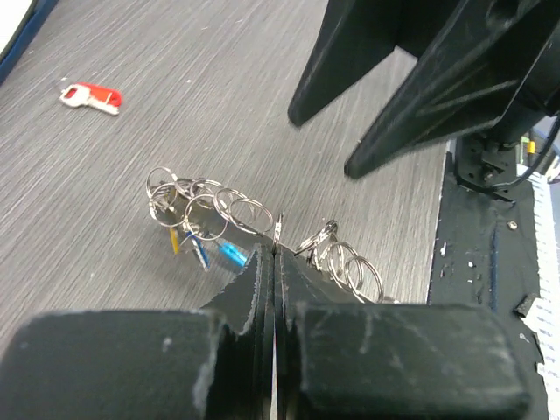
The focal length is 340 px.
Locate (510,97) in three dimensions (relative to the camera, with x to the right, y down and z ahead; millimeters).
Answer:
(103, -51, 152)

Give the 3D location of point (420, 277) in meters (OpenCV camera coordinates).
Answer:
(0.122, 0.058, 0.299)

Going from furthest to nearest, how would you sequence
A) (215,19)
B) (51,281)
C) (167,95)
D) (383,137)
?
(215,19)
(167,95)
(51,281)
(383,137)

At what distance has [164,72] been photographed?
0.36 meters

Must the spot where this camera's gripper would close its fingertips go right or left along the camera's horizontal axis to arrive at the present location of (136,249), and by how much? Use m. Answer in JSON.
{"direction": "left", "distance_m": 0.106}

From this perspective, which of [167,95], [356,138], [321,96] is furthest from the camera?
[356,138]

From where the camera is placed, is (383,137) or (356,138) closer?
(383,137)

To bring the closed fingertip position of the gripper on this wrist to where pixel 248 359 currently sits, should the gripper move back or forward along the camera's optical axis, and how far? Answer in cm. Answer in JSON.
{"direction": "back", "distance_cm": 10.0}

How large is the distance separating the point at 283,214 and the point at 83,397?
0.27 meters

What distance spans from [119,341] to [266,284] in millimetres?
69

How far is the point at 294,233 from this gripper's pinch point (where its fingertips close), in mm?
147

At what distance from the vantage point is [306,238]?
0.29 m

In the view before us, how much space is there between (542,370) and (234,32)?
1.507 feet

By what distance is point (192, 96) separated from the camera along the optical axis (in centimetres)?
34.9

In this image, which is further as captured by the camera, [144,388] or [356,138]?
[356,138]

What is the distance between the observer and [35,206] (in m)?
0.26

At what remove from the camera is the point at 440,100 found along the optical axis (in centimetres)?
14.5

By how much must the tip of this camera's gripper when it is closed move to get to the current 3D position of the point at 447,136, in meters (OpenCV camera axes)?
(0.084, -0.054, 0.015)

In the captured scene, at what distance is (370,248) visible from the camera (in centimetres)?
30.3

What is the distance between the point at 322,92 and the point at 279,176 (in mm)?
151

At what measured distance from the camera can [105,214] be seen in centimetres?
26.8

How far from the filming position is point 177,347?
1.25 inches

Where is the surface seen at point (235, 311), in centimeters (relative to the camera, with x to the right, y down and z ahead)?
(-1.0, 2.3, 7.9)

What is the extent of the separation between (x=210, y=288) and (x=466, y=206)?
0.886 ft

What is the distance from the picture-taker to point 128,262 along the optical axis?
0.833ft

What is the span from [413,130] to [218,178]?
0.633 ft

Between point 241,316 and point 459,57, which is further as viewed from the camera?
point 459,57
